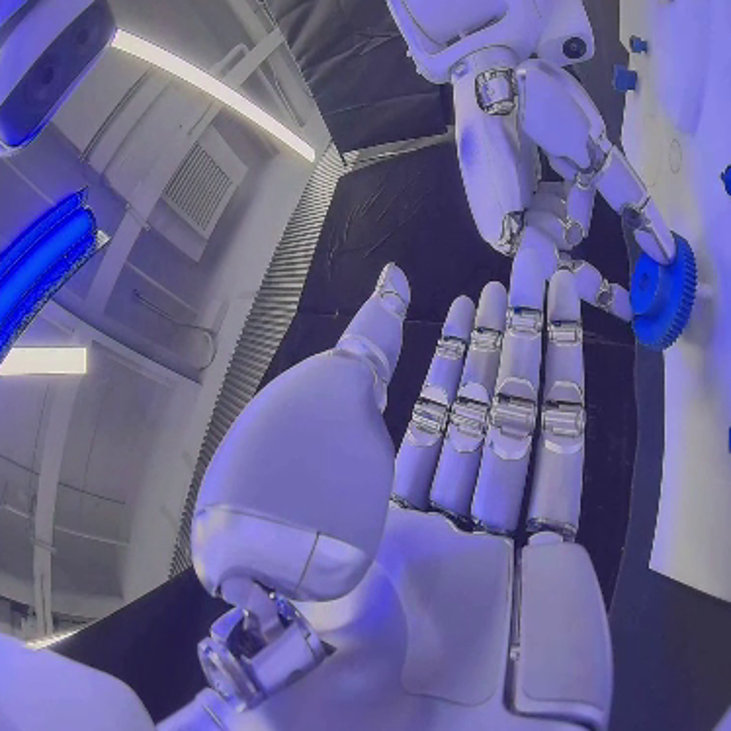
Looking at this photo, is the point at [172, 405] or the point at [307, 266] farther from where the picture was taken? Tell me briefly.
The point at [172, 405] sits farther back.
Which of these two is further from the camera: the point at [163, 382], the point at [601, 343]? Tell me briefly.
The point at [163, 382].
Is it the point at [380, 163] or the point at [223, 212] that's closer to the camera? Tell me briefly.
The nearer one is the point at [380, 163].
